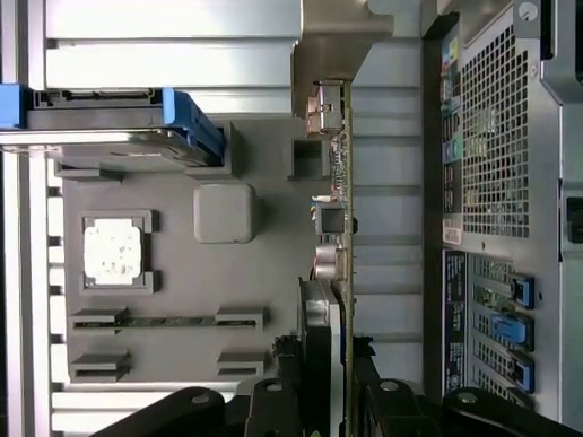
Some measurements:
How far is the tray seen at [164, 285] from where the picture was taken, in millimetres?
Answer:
356 mm
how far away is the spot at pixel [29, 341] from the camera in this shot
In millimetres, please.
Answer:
364 mm
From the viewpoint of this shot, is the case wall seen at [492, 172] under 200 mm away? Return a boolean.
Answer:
false
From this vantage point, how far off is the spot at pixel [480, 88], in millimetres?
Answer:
269 mm
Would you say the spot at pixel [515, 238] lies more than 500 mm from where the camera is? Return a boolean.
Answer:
false
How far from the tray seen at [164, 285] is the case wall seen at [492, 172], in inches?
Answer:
9.9 in
